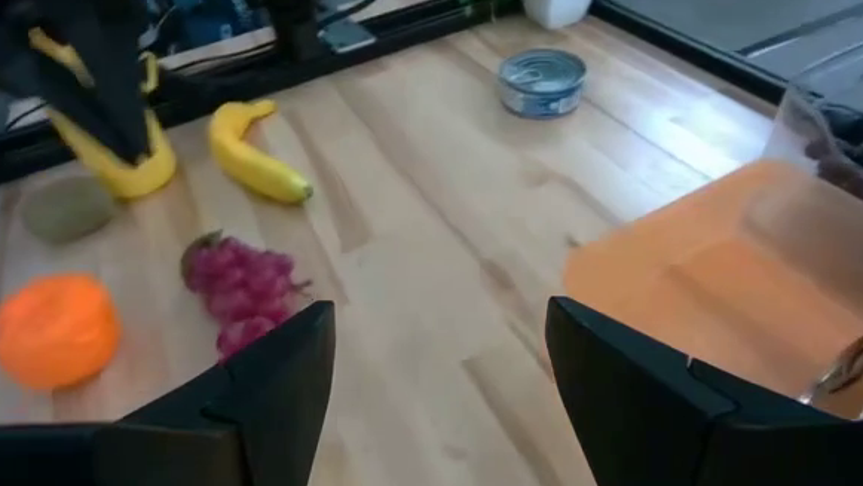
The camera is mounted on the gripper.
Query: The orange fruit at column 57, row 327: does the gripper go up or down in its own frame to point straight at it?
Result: Shift down.
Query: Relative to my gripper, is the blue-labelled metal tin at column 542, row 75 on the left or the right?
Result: It's right for the blue-labelled metal tin at column 542, row 75.
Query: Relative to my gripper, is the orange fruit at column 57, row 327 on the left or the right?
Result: It's left for the orange fruit at column 57, row 327.
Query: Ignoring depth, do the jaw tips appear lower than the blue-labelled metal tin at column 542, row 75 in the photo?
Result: Yes.
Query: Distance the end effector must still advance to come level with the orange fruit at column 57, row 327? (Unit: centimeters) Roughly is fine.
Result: The orange fruit at column 57, row 327 is 17 cm ahead.
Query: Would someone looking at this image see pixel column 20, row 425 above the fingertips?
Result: No.
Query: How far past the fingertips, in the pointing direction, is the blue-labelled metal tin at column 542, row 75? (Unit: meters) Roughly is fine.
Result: Approximately 0.42 m.
